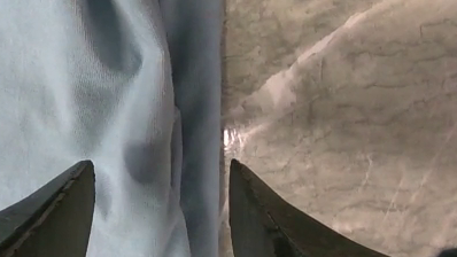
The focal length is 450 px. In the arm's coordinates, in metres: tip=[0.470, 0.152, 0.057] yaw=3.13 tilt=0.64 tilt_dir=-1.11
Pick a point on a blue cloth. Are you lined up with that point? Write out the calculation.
Blue cloth: at (9, 16)
Going straight down, the gripper lands at: (177, 153)
Offset right in the picture ≈ -0.062 m
Offset up in the picture ≈ 0.048 m
Picture right, in the arm's axes = (cos(yaw), sin(yaw)) = (cos(3.13), sin(3.13)) = (-1.000, 0.012)
Picture up, in the arm's axes = (-sin(yaw), cos(yaw)) = (-0.012, -1.000)
Move = offset right · picture right + offset up · picture up = -0.062 · (-1.000, 0.012) + 0.048 · (-0.012, -1.000) = (0.061, -0.049) m
Target = tip + move = (0.470, 0.152) + (0.061, -0.049) = (0.531, 0.103) m
Length of the move = √(0.061² + (-0.049)²) = 0.078 m
Lined up (within 0.02 m)? 0.078 ≥ 0.02, so no
